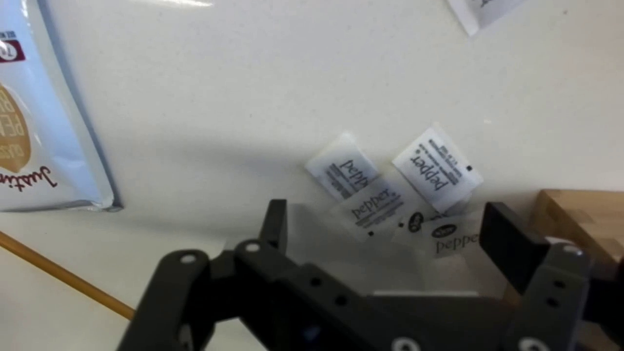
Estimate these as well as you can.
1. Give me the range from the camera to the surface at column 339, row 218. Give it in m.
0.180
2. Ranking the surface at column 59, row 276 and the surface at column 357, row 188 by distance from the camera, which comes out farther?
surface at column 59, row 276
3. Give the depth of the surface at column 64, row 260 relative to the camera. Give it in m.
0.206
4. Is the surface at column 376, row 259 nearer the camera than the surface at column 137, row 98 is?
no
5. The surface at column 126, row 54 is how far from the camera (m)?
0.150
